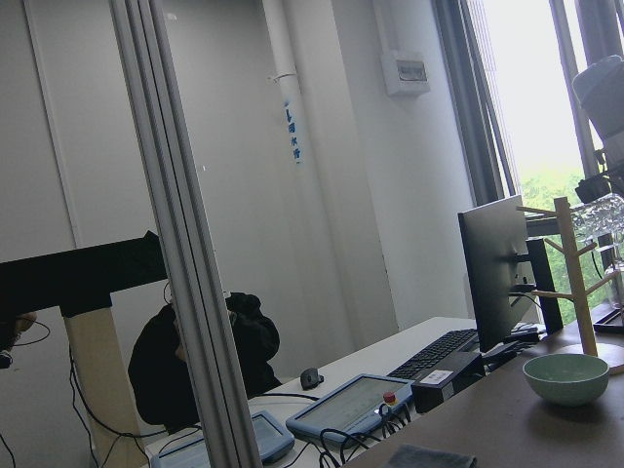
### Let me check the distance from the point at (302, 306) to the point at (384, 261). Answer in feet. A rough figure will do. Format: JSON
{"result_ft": 2}

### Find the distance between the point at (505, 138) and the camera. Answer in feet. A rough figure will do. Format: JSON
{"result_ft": 10}

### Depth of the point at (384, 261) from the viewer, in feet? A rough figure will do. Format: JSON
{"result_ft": 8}

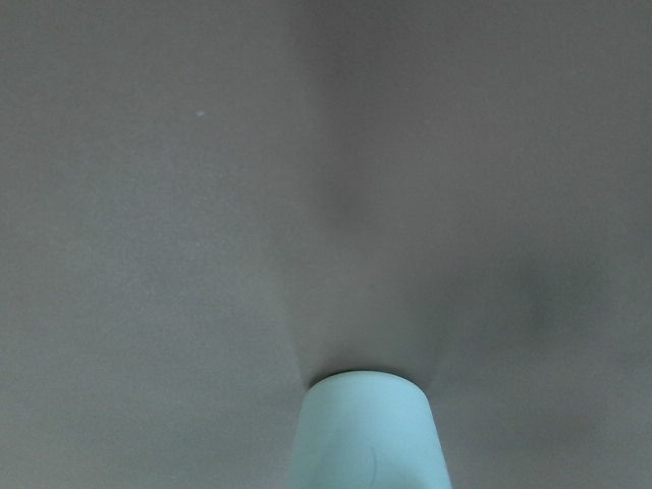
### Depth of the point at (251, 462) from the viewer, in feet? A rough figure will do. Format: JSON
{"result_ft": 1}

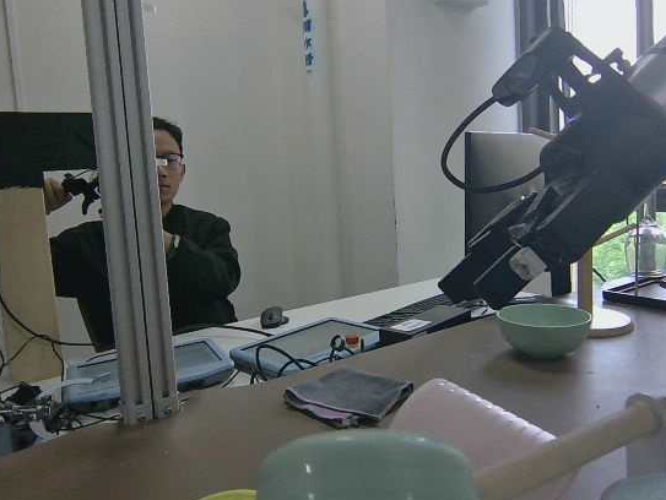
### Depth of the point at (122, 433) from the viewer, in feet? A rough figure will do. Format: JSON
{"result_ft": 2}

